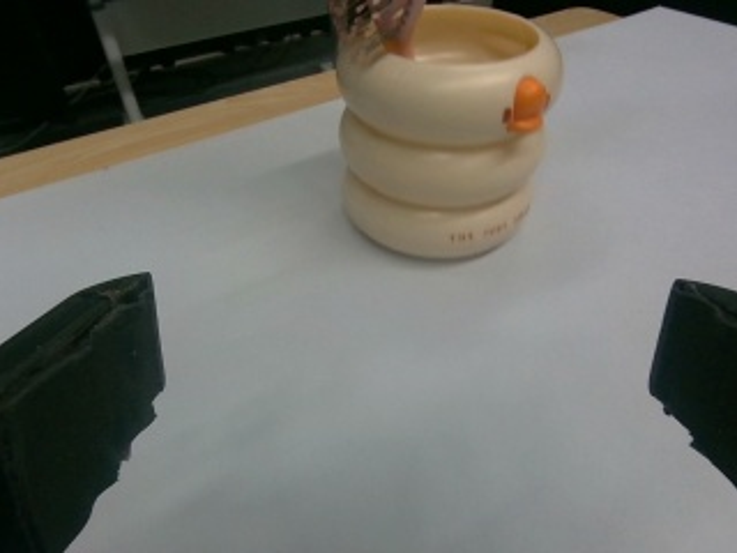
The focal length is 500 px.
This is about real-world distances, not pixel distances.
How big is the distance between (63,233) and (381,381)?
0.666 feet

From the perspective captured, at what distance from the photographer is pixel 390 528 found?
16.7 centimetres

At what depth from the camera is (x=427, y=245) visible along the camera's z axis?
0.812 ft

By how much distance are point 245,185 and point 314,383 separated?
0.156 m

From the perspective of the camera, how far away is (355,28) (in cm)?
21.1

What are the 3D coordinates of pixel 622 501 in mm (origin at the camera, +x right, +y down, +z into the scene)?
(88, 78, 174)

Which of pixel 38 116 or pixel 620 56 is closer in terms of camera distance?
pixel 620 56

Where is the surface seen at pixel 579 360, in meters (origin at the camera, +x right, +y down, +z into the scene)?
(0.091, 0.036, 0.217)

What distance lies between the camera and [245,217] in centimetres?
28.9

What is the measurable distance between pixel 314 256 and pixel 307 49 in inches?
81.98

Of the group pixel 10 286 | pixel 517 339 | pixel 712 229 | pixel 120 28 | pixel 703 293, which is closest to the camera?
pixel 703 293

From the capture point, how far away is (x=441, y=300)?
24.1 centimetres

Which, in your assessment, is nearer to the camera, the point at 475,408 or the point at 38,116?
the point at 475,408

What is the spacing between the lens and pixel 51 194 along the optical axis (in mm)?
306

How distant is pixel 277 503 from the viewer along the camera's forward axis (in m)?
0.172

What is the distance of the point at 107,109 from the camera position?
1742 mm

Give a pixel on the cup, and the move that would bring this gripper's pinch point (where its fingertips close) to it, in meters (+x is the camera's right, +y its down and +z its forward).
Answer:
(447,127), offset (0.025, -0.068, 0.091)

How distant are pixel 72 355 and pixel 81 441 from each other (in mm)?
11
